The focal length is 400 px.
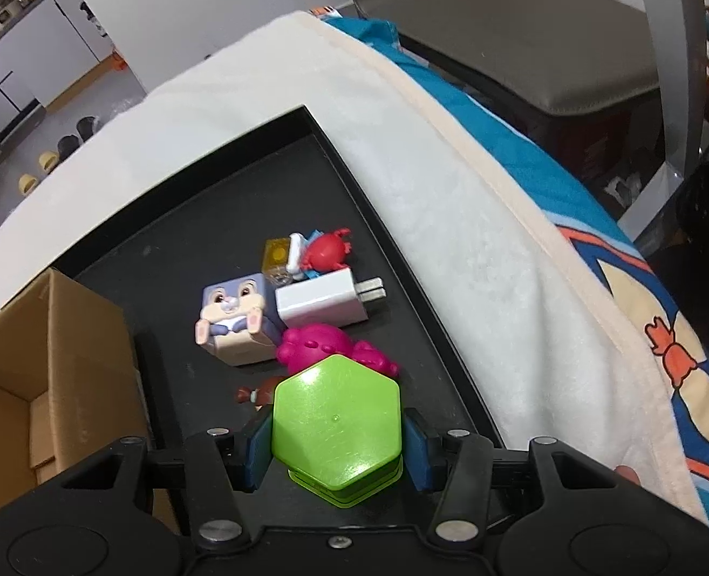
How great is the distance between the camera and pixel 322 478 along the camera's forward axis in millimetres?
114

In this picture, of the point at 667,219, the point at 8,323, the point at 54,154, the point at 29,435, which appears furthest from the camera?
the point at 54,154

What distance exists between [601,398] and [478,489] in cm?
16.9

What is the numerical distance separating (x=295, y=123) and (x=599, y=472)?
14.23 inches

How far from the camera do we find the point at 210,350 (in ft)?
0.792

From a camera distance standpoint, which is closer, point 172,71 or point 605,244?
point 605,244

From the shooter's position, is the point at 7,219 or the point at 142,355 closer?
the point at 142,355

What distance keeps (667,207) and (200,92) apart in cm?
69.0

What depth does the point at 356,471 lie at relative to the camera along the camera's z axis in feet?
0.377

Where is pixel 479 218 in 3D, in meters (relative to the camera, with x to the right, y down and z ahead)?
(0.089, -0.050, 0.274)

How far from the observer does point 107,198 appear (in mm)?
421

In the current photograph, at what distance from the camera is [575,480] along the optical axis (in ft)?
0.234

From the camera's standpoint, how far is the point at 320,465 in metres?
0.117

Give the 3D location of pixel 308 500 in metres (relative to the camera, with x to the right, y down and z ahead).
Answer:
(-0.026, 0.125, 0.212)

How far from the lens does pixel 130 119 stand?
0.510 metres

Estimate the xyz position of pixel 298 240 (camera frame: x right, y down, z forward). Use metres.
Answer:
(-0.039, -0.033, 0.277)

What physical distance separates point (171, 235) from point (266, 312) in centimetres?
17.6

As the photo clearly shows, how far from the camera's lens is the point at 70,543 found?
0.040 m

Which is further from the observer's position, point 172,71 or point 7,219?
point 172,71

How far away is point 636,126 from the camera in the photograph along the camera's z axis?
56.2 centimetres

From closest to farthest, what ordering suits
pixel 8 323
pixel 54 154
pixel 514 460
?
pixel 514 460 → pixel 8 323 → pixel 54 154

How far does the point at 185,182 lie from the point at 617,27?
65.5cm

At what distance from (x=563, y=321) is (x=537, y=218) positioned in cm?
8.0
